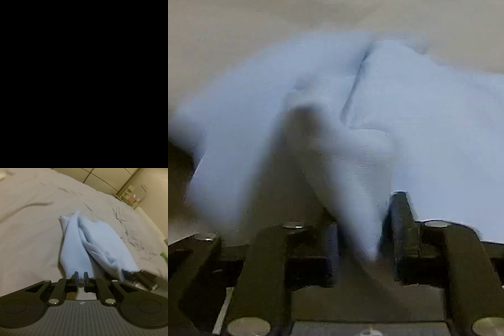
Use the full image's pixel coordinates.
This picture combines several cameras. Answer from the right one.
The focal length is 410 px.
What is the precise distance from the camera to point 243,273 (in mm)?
79

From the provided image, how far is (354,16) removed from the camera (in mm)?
397

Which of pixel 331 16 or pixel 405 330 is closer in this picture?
pixel 405 330

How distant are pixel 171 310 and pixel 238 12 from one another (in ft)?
1.001

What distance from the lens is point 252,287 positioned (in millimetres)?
74

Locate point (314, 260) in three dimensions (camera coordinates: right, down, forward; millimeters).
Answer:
(-5, 21, 90)

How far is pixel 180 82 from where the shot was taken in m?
0.230

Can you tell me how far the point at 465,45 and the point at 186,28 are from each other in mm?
309

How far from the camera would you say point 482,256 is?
8.0 cm

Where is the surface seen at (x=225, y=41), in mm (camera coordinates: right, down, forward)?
(-81, -89, 280)

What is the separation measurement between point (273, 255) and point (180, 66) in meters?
0.194

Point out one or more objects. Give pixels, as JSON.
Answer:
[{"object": "blue garment", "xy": [458, 127]}]

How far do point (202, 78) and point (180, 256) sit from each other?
0.584 ft

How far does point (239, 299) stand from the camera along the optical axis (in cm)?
7.1

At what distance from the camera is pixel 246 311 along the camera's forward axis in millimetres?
67

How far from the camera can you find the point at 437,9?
499mm
